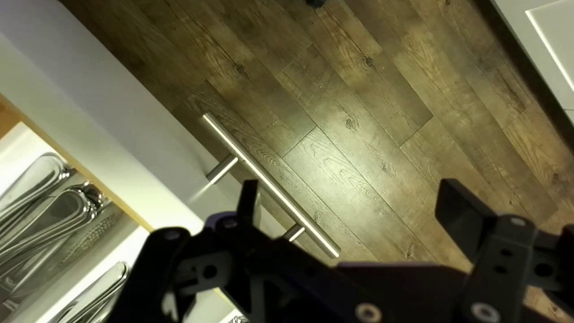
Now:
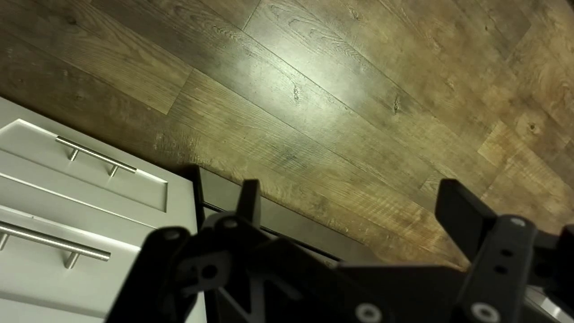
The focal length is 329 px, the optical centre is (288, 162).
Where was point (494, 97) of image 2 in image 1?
hidden
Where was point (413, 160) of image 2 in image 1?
hidden
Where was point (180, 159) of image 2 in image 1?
hidden
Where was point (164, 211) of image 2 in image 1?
hidden
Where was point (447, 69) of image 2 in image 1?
hidden
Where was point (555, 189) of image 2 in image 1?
out of view
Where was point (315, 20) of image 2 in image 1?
[347, 163]
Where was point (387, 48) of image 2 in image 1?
[409, 199]
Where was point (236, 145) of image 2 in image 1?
hidden
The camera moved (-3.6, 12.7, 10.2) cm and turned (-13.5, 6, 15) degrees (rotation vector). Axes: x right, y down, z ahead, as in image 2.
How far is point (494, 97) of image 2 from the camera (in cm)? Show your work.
Match in image 1: hidden, so can't triangulate
Depth by eye ≈ 124.0 cm
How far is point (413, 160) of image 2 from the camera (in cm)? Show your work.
Match in image 1: hidden, so can't triangulate
Depth by eye ≈ 123.0 cm
